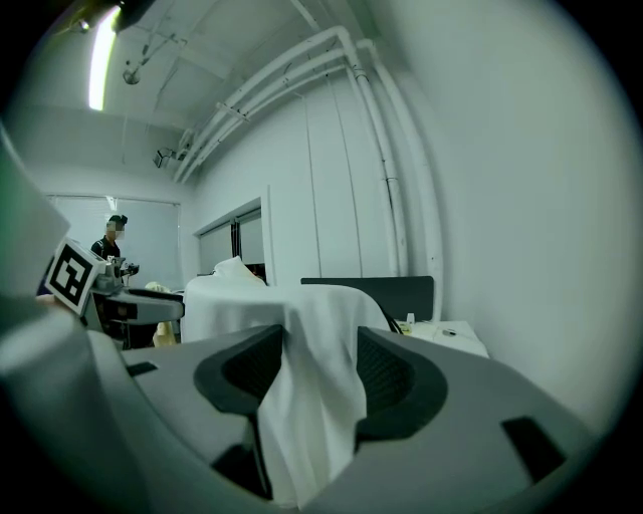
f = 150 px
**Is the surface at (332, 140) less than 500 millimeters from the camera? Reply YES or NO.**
NO.

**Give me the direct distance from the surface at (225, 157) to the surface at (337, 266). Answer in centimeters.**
About 225 centimeters.

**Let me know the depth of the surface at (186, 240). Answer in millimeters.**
About 2275 millimeters.

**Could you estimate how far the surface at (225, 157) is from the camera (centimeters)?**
About 178 centimeters.

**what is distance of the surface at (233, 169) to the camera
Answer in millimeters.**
About 1652 millimeters.

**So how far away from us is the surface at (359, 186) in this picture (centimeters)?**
About 94 centimeters.

